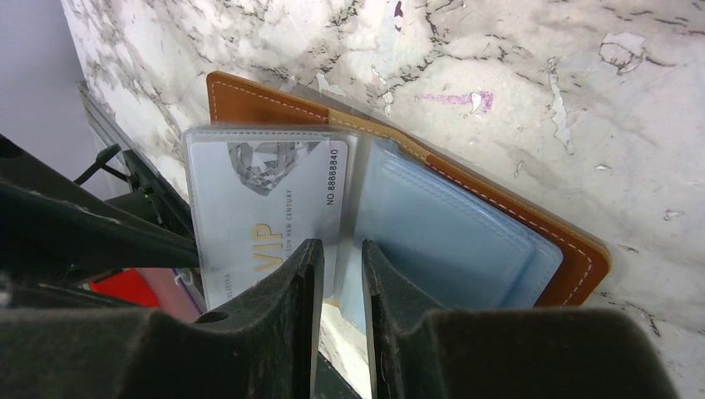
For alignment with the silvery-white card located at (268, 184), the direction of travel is left.
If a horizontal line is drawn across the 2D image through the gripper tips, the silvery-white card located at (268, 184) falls above it.
